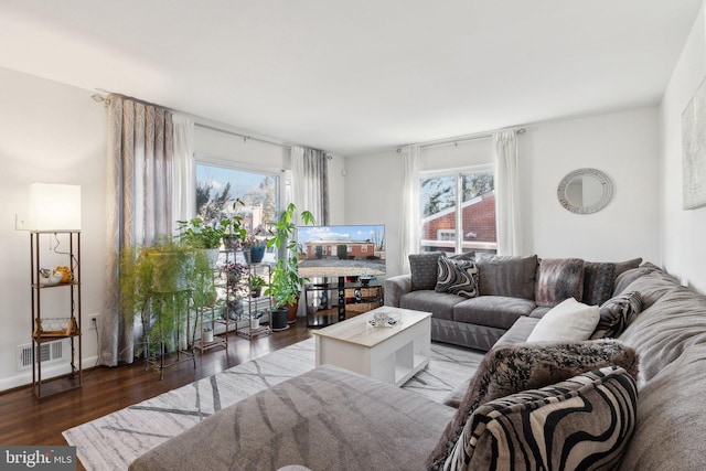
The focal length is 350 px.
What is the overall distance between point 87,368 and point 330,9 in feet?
11.6

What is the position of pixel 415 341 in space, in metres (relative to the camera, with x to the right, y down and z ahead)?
(0.57, 0.97, 3.18)

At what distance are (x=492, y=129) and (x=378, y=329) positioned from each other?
3.10 meters

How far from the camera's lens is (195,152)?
3.98m

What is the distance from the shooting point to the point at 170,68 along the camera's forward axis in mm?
2666

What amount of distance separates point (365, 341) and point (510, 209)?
2.88 meters

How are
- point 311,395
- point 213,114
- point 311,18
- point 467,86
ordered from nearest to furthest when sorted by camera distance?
1. point 311,395
2. point 311,18
3. point 467,86
4. point 213,114

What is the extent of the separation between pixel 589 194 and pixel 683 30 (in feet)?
6.67

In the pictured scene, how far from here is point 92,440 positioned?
2.05m

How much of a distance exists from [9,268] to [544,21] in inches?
167

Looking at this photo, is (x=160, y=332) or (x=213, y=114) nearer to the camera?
(x=160, y=332)

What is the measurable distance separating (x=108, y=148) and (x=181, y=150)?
0.67 meters

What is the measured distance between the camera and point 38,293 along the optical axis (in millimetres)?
2615

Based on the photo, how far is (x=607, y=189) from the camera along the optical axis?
386 centimetres

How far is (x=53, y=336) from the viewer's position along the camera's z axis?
8.84 ft

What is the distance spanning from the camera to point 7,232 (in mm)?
2730

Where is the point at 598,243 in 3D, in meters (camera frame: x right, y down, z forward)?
(2.78, 0.09, 3.91)

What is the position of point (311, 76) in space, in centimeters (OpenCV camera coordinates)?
(-34, -130, 283)

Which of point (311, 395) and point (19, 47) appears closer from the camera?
point (311, 395)

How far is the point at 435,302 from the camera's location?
372 centimetres

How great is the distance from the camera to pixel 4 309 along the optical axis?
272cm

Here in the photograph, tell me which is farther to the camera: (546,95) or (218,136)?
(218,136)

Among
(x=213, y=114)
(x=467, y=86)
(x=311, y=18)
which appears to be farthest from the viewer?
(x=213, y=114)
